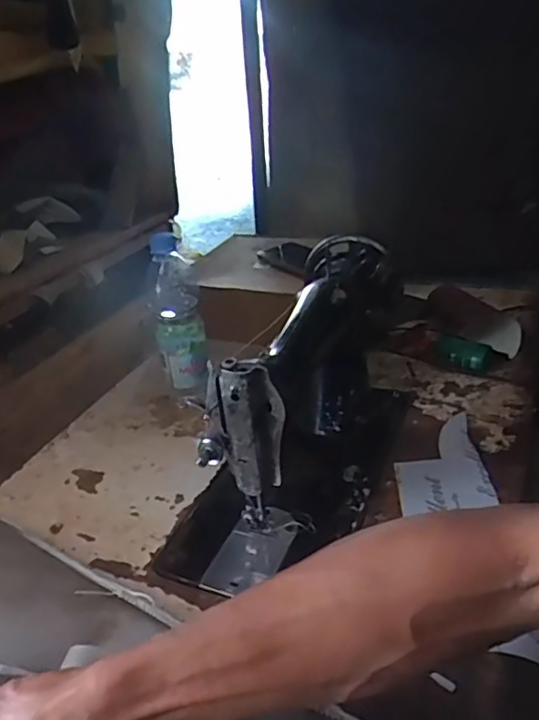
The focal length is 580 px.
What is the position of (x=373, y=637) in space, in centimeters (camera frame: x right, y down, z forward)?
(5.5, 14.7, 30.7)

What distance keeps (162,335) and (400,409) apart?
0.327 meters

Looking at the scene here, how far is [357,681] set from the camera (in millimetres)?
315

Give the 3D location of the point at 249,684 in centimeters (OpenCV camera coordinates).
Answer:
(-1.0, 17.3, 30.9)

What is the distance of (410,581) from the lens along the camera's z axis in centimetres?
30.7

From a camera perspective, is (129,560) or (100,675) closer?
(100,675)

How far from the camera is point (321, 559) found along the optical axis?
332 millimetres

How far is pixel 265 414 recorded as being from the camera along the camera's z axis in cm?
52.3

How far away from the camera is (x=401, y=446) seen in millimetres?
689

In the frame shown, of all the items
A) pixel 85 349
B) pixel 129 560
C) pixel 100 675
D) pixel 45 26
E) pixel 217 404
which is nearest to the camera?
pixel 100 675

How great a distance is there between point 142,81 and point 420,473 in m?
0.880

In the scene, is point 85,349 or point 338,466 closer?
point 338,466

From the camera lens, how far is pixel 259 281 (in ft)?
3.105

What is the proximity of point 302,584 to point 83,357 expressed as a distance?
0.782 meters

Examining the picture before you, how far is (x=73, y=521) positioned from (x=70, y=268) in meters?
0.514

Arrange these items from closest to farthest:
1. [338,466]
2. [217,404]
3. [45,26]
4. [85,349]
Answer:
[217,404] < [338,466] < [45,26] < [85,349]

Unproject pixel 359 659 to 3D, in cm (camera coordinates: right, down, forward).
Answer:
(4.8, 16.0, 31.0)

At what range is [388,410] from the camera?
766 millimetres

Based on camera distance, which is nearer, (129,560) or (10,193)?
(129,560)

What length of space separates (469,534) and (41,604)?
0.359 meters

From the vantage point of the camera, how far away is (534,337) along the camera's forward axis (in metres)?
0.987

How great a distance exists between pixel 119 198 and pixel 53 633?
34.76 inches

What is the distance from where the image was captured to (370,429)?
0.729m
